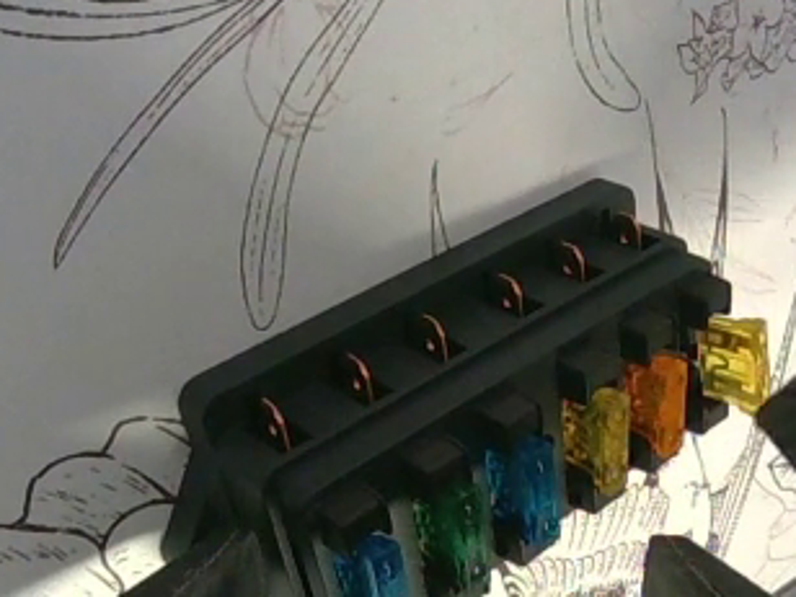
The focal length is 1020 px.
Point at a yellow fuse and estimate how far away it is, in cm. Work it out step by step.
Position in the image: (732, 350)
Edges: (732, 319), (732, 401)
Size in pixels = 401 − 319 = 82 px
Physical size ≈ 1.5 cm
Depth = focal length × physical size / size in pixels = 1020 × 1.5 / 82 = 18.7 cm
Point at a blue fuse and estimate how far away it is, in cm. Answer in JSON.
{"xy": [370, 575], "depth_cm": 13.9}
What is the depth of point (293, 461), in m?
0.143
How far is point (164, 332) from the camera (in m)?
0.145
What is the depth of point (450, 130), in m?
0.166
